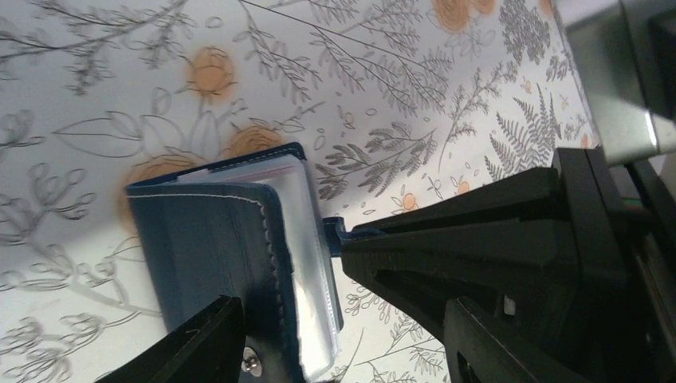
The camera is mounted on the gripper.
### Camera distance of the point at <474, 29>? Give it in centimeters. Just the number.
24.8

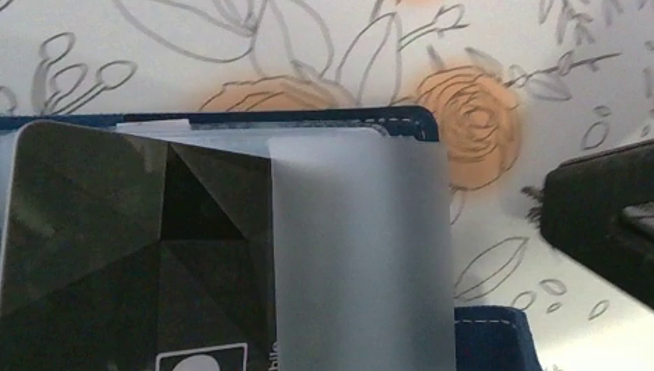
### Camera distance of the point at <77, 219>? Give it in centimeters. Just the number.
7.7

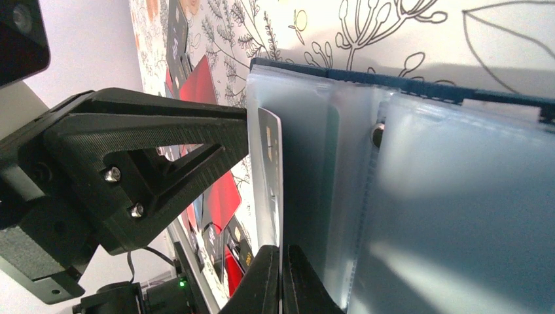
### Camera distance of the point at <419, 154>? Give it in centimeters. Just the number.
6.7

